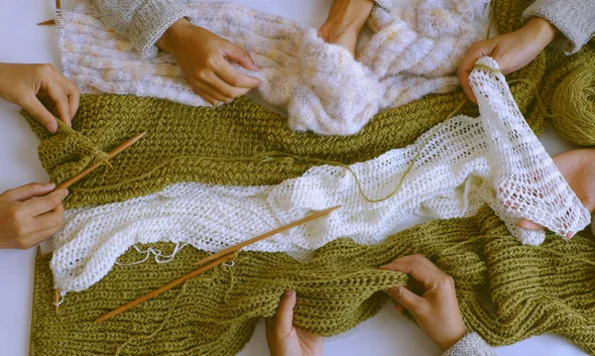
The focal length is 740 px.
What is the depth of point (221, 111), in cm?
115.9
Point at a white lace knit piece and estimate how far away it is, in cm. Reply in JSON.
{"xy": [428, 192], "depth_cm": 112.7}
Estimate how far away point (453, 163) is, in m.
1.132
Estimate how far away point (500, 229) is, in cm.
112.0
